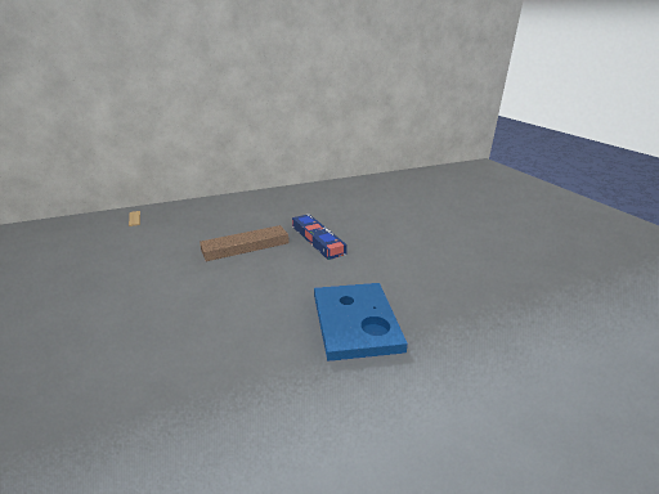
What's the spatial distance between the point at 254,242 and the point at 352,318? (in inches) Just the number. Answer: 11.2
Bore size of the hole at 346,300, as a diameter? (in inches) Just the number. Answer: 0.9
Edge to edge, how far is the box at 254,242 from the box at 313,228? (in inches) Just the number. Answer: 1.4
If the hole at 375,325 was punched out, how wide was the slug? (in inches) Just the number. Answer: 1.7
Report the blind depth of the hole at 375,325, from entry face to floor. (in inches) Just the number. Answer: 0.6
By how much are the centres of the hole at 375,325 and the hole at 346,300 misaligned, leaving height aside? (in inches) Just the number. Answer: 2.8
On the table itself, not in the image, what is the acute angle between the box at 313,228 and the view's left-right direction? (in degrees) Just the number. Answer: 60
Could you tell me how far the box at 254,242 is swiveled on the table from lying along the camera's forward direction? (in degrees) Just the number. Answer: 63
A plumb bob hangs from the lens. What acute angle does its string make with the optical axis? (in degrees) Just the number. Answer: 60
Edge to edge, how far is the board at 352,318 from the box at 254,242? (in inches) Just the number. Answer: 7.2
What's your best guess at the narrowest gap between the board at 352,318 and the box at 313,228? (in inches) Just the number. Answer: 4.3
